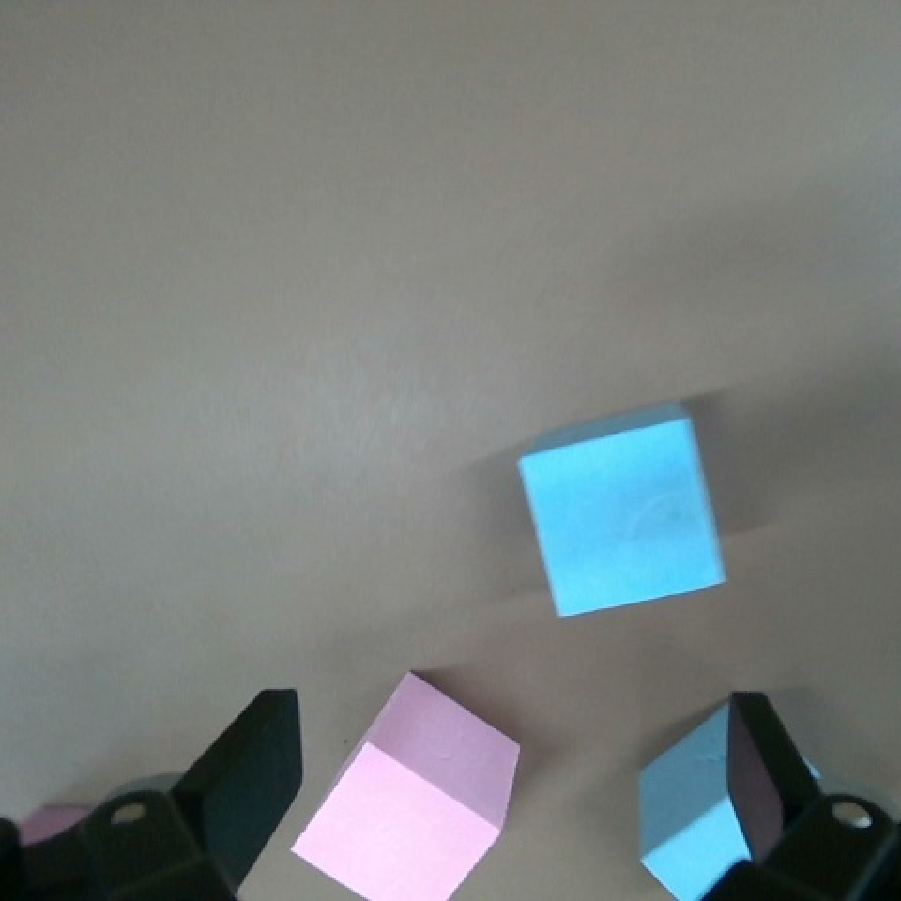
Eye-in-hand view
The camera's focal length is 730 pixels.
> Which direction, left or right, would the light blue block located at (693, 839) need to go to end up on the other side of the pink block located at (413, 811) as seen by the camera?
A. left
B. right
A. left
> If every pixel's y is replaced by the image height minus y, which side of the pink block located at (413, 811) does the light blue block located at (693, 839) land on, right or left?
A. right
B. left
A. right
